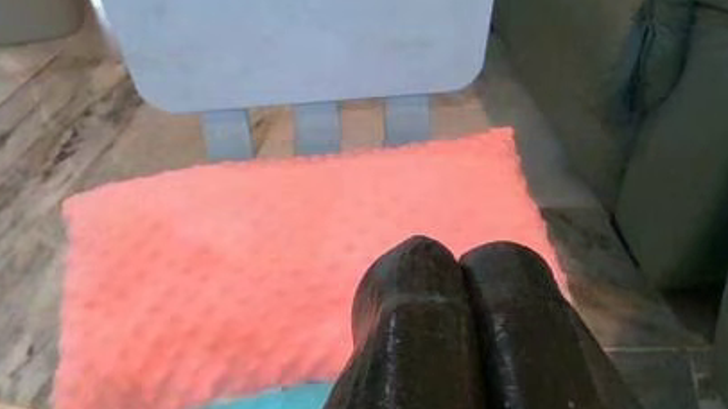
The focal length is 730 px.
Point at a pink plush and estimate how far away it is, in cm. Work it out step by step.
Location: (214, 275)
Endpoints: (64, 322), (531, 201)
Size in pixels = √((531 - 64)² + (322 - 201)²) = 482 px
True size ≈ 40.4 cm
Depth = focal length × true size / size in pixels = 730 × 40.4 / 482 = 61.2 cm
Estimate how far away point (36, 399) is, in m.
1.019
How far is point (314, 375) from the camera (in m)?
0.574
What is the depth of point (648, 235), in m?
1.043
